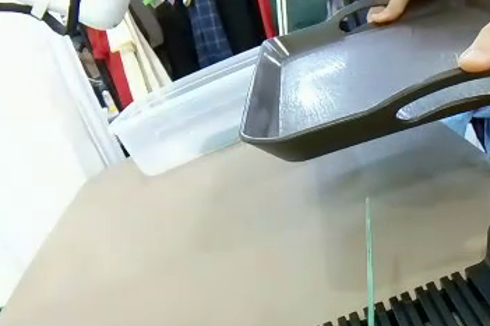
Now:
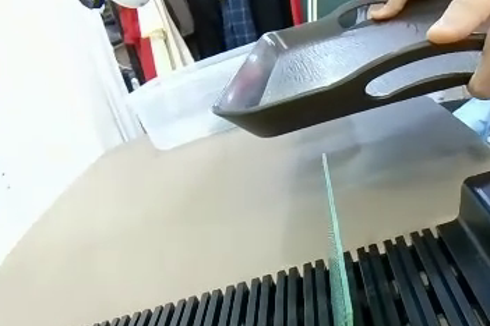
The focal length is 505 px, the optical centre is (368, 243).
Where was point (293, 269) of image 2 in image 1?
[328, 324]
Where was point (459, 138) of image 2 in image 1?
[462, 156]
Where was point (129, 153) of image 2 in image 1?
[115, 180]
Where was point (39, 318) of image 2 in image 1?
out of view
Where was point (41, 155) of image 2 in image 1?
[20, 180]
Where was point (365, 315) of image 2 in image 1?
out of view
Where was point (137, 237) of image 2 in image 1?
[146, 282]
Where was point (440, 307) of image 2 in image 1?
out of view
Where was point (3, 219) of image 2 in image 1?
out of view
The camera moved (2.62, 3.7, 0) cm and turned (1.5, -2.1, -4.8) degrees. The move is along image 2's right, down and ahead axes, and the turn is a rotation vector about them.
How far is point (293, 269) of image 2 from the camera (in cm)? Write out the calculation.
Match in image 1: (328, 324)
Lens distortion: small
Without the rotation = (328, 324) rotated by (-1.5, 2.1, 4.8) degrees = (339, 335)
Parallax in y = 335 - 269 = 66 px
Pixels from centre = 335 - 243 = 92 px
Depth = (focal length · move down - pixels from centre · move ahead) / parallax = (505 · 3.7 - 92 · 0) / 66 = (1868.5 - 0) / 66 = 1868.5 / 66 = 28.3 cm
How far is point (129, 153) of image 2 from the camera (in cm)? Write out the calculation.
Match in image 1: (115, 180)
Lens distortion: too large to triangulate
Depth ≈ 83.5 cm
